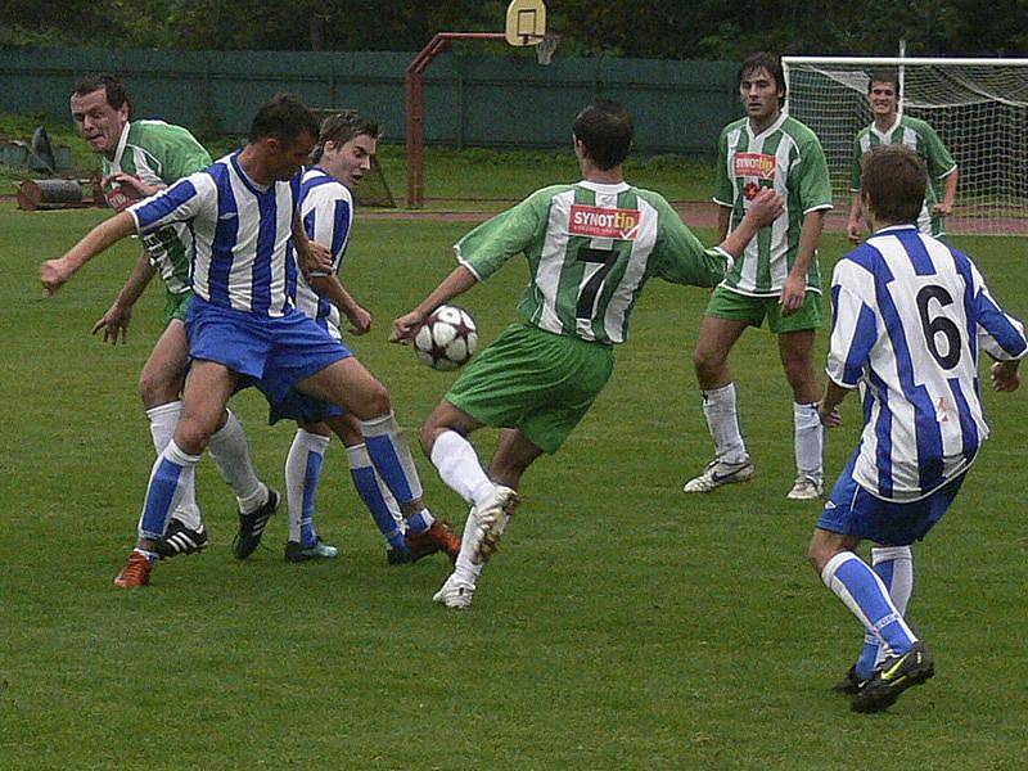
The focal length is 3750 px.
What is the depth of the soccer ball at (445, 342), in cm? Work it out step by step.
Edges: (445, 305), (445, 371)
Actual size ≈ 23.8 cm
Size in the image = 371 - 305 = 66 px
Depth = focal length * actual size / size in the image = 3750 * 23.8 / 66 = 1352.3 cm
